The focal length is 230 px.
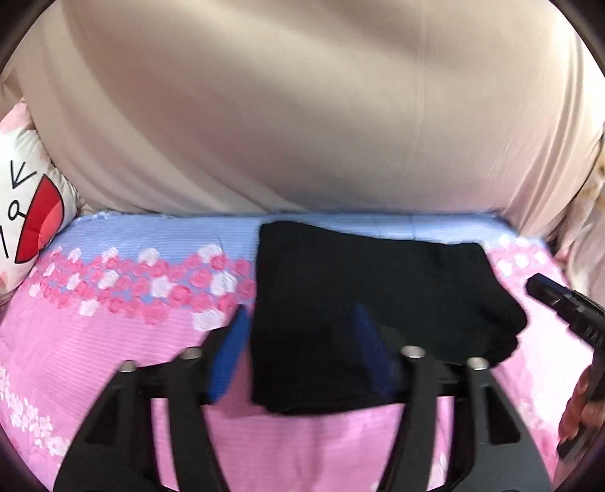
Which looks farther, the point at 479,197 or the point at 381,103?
the point at 479,197

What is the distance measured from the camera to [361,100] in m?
0.19

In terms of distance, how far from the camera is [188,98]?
0.611 ft

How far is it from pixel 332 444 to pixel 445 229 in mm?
393

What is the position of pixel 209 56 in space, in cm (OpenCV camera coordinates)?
(-8.5, -17.6, 15.0)

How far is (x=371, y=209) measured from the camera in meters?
0.35

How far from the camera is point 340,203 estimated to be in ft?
1.11

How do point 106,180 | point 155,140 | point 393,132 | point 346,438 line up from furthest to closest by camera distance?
point 106,180
point 155,140
point 393,132
point 346,438

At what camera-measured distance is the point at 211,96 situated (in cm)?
18.4

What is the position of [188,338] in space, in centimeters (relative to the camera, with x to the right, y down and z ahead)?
(-12.3, 10.0, 22.0)

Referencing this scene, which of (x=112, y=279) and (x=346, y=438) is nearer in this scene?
(x=346, y=438)

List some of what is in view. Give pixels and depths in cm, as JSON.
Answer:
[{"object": "floral bedsheet", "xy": [114, 341], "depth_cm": 19.6}]

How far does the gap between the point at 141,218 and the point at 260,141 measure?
301mm

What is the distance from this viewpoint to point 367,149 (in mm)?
237

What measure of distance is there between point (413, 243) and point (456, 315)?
115 millimetres

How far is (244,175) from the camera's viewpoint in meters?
0.29

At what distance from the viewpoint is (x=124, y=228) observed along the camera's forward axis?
347mm

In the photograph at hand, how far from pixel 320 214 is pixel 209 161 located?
19.8 centimetres
